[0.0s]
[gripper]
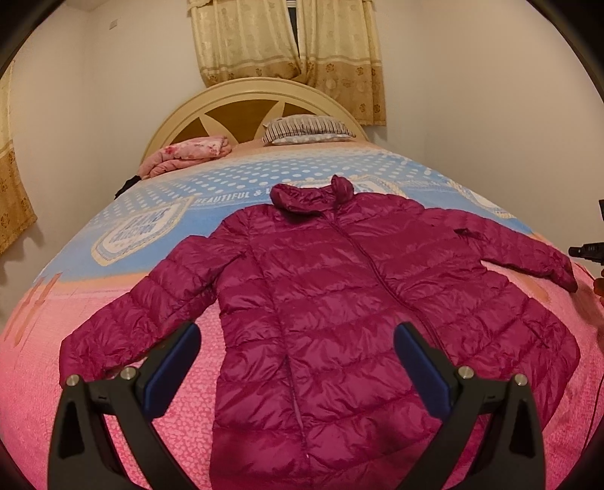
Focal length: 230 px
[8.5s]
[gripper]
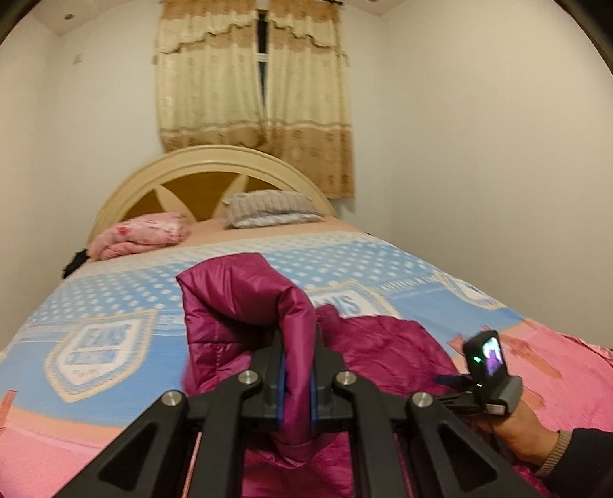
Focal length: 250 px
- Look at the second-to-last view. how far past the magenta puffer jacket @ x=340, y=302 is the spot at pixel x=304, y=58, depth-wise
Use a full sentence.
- Along the optical axis, the spot at pixel x=304, y=58 is offset behind the magenta puffer jacket @ x=340, y=302 by 38.7 inches.
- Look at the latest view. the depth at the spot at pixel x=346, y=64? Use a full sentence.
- From the look of it, the spot at pixel x=346, y=64 is 64.5 inches from the camera.
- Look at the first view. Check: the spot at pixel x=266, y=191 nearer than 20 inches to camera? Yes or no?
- no
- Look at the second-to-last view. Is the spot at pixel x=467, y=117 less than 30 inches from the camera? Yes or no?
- no
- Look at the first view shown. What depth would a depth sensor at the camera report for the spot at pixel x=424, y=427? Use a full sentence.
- The spot at pixel x=424, y=427 appears at a camera distance of 5.1 inches.
